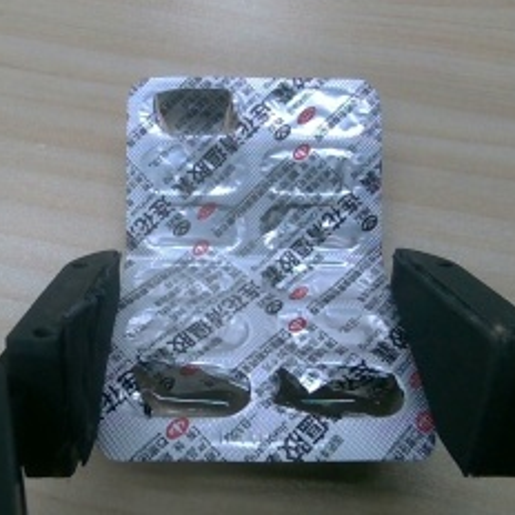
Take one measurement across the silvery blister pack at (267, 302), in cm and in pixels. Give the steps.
True span ≈ 6.8 cm
Edge pixels: (267, 78), (267, 460)
Apparent span = 460 − 78 = 382 px
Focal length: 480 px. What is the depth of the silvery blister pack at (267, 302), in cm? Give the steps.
Depth = focal length × true span / apparent span = 480 × 6.8 / 382 = 8.5 cm
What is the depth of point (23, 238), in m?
0.12
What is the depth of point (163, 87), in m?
0.09
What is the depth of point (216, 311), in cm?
8.4
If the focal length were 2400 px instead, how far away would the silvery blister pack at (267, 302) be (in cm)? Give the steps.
Depth = focal length × true span / apparent span = 2400 × 6.8 / 382 = 42.7 cm
